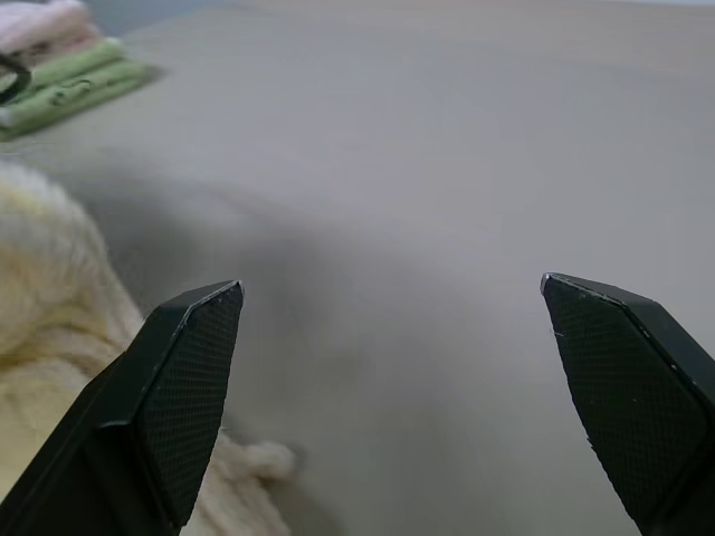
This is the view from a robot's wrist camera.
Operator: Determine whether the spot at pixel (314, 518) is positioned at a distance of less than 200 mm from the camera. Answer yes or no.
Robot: yes
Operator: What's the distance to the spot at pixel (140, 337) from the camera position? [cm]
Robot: 7.1 cm
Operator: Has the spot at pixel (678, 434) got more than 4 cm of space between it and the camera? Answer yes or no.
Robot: yes
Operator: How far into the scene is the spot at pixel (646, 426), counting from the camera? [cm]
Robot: 6.8 cm
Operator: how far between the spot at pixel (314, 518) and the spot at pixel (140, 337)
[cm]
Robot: 10.7 cm
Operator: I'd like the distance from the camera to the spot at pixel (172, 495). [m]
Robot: 0.065 m
